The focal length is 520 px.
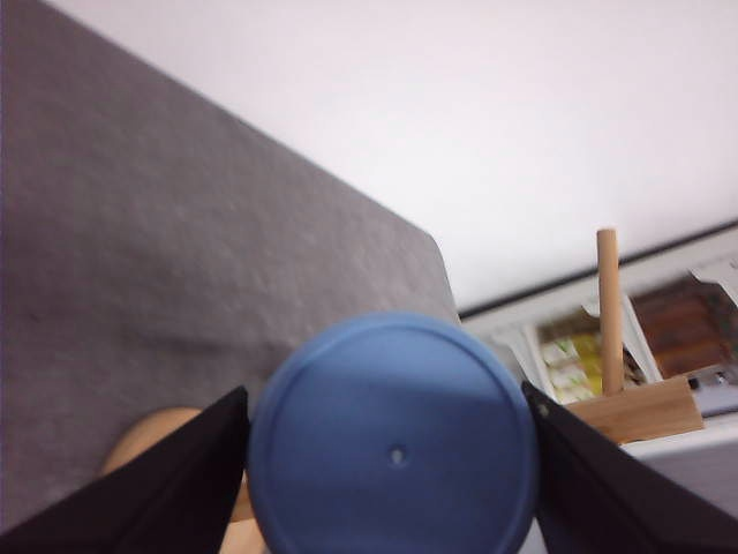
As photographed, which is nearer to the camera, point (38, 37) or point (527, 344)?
point (38, 37)

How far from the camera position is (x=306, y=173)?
2.374ft

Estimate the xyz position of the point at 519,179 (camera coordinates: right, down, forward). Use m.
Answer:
(0.246, -0.176, 0.953)

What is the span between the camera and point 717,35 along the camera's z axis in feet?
2.274

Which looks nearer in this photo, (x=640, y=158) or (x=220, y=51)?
(x=220, y=51)

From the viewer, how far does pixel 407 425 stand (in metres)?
0.104

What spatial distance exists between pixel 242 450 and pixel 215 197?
467 mm

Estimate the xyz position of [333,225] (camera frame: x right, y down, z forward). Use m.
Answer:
(-0.071, -0.072, 0.743)

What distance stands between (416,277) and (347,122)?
0.347m

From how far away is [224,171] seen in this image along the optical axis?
56.9 cm

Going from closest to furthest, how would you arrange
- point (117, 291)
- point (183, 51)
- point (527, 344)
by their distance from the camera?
point (117, 291)
point (183, 51)
point (527, 344)

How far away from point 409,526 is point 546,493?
1.12 inches

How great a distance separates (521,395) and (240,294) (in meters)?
0.447

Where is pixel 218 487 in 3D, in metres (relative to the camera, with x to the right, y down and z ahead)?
(-0.032, 0.041, 0.102)

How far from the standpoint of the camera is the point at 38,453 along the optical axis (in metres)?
0.318

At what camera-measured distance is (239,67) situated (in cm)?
55.5

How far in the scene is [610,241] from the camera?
28.0 cm

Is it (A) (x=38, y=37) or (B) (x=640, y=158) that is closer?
(A) (x=38, y=37)

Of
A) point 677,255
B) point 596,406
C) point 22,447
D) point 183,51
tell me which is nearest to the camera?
point 596,406

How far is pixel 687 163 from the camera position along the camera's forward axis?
1.036 metres

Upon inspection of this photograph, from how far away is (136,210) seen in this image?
446mm

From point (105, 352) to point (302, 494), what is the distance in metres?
0.335

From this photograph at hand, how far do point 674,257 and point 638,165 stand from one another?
587 millimetres
